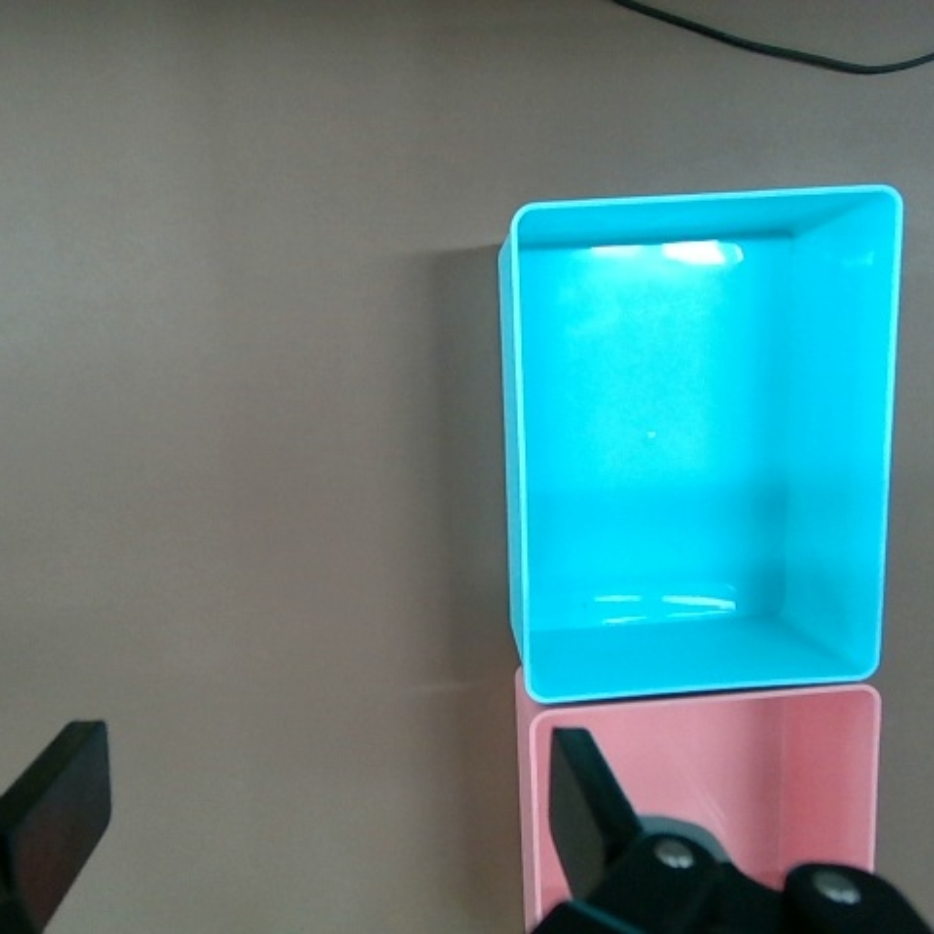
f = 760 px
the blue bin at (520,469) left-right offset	right 97 mm
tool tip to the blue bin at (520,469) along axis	306 mm
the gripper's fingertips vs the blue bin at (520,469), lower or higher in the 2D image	lower
